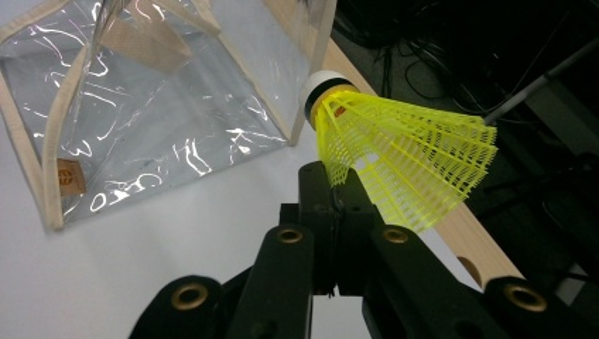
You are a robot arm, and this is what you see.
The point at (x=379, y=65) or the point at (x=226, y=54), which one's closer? The point at (x=226, y=54).
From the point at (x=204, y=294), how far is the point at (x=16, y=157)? 12.6 inches.
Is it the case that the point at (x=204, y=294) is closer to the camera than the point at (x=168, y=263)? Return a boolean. True
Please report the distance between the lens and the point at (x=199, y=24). 10.7 inches.
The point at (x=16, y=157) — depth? 10.7 inches.
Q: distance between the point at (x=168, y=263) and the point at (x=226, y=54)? 10.7 inches.
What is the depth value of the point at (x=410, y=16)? 62.5 inches.
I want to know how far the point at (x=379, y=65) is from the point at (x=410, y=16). 12.9 inches.
